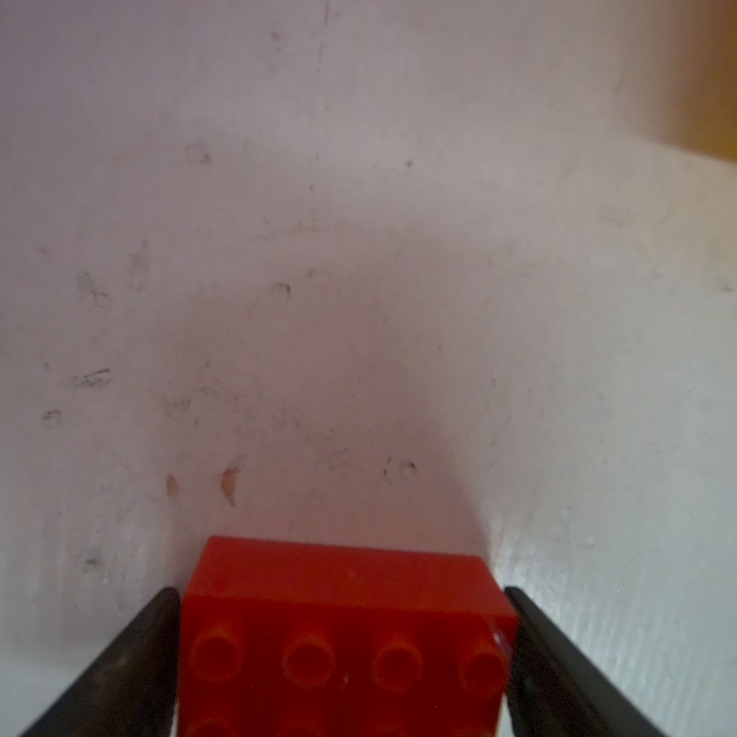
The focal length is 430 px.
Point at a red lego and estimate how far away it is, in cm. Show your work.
Pixel: (347, 651)
Opposite edges: (180, 647), (509, 659)
Size in pixels = sqrt((509 - 180)**2 + (659 - 647)**2) = 329 px
Physical size ~ 6.1 cm
Distance from the camera = focal length * physical size / size in pixels = 430 * 6.1 / 329 = 8.0 cm
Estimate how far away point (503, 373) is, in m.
0.093
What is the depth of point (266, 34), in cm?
8.0
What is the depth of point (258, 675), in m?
0.079
